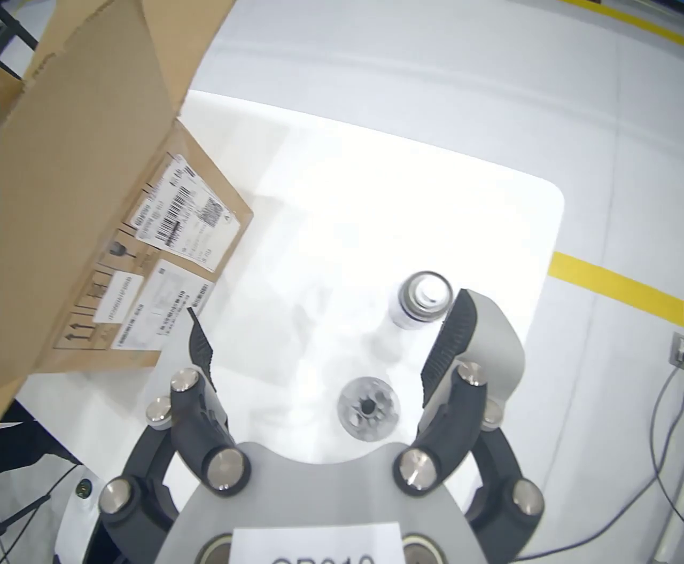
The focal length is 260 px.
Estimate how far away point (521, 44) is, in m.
1.139
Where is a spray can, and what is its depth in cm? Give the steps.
Pixel: (424, 298)
Endpoints: (408, 277), (430, 322)
Span in the image = sqrt((430 - 408)**2 + (322 - 277)**2) = 50 px
Physical span ~ 4.0 cm
Distance from the camera = focal length * physical span / span in the image = 260 * 4.0 / 50 = 20.8 cm
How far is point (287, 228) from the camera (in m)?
0.348
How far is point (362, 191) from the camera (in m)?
0.344
